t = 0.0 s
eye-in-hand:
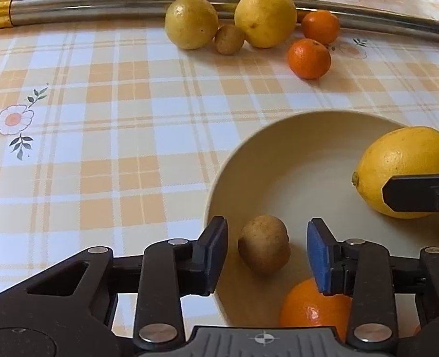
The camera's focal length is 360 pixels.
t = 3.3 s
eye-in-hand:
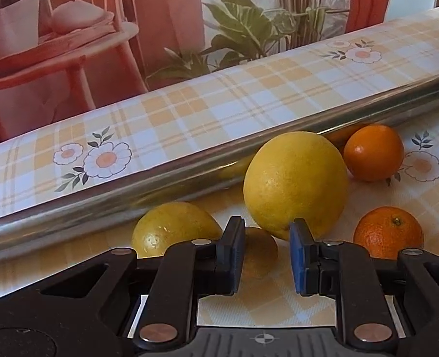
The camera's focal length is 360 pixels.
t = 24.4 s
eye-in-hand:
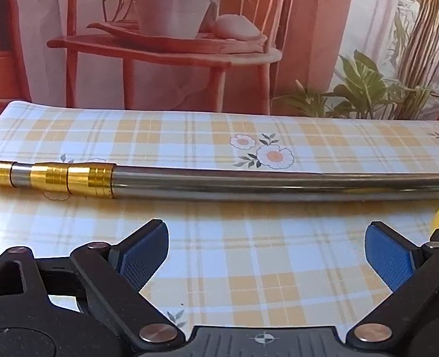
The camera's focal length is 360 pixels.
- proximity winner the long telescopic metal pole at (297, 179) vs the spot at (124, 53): the long telescopic metal pole at (297, 179)
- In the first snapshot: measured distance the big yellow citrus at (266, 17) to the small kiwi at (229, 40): 0.04 m
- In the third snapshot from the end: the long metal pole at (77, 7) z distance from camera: 0.30 m
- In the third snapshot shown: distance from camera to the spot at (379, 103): 0.71 m
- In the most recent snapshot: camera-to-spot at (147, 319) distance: 0.07 m
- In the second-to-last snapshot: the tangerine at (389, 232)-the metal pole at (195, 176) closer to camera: the tangerine
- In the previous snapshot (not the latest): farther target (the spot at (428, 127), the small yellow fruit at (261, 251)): the spot at (428, 127)
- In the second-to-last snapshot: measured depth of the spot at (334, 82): 0.31 m
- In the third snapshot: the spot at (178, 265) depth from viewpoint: 0.27 m
